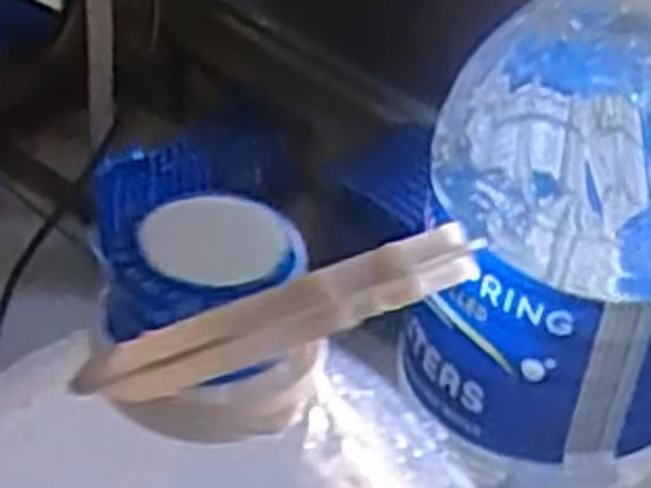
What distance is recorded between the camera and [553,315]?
1.954 ft

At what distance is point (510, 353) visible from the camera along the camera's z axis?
0.621 meters

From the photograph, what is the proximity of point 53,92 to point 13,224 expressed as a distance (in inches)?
5.79

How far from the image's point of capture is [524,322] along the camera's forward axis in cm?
60.3

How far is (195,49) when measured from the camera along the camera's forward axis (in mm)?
880

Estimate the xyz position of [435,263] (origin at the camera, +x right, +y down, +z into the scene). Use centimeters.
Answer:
(1.9, 0.3, 20.8)

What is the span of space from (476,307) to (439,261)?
0.416 metres

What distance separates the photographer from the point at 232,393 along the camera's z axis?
236mm

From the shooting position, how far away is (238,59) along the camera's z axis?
2.894ft

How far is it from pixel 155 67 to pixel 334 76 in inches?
5.53

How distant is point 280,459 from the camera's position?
244 mm

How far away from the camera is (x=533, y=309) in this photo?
1.954ft

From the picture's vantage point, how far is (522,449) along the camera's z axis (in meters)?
0.657

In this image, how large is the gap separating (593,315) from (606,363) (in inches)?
1.36

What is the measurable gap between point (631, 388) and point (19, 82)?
1.820 ft

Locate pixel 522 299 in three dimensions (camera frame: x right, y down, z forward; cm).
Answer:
(9.6, 2.7, 59.1)

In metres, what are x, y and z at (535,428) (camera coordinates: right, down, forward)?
(0.112, 0.099, 0.646)
